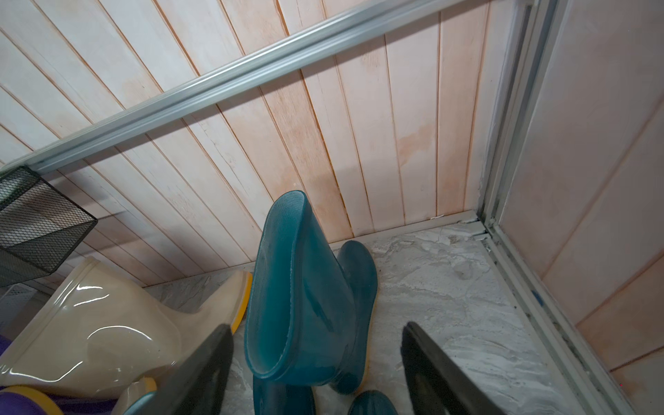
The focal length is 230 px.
To drag a cursor across this photo from the beige boot @ [102, 338] to the glossy dark-teal rubber boot @ [310, 309], which way would you move the mouse, left or right?
A. right B. left
A.
Between the claim that the glossy dark-teal rubber boot @ [310, 309] is further left than the beige boot @ [102, 338] and the claim that the beige boot @ [102, 338] is further left than the glossy dark-teal rubber boot @ [310, 309], which is mistaken, the second claim or the first claim?
A. the second claim B. the first claim
B.
